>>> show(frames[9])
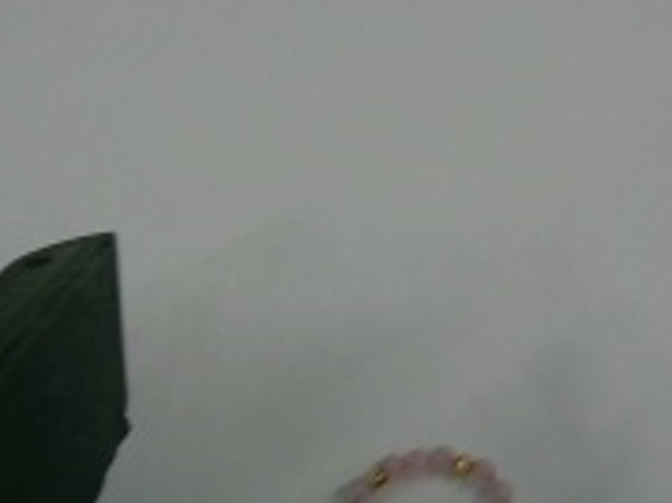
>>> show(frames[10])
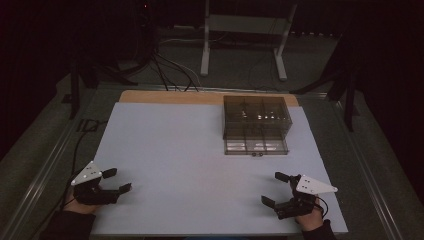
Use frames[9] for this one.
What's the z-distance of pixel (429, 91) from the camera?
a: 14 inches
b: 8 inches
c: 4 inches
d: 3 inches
b: 8 inches
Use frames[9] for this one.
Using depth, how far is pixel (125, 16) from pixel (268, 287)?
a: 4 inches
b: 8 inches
a: 4 inches
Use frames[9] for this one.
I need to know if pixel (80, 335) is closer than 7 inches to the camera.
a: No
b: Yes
b: Yes
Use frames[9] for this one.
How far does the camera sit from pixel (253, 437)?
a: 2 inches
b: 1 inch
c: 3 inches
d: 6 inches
d: 6 inches
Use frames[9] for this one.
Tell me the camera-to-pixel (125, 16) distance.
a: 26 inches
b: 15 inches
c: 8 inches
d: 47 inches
c: 8 inches
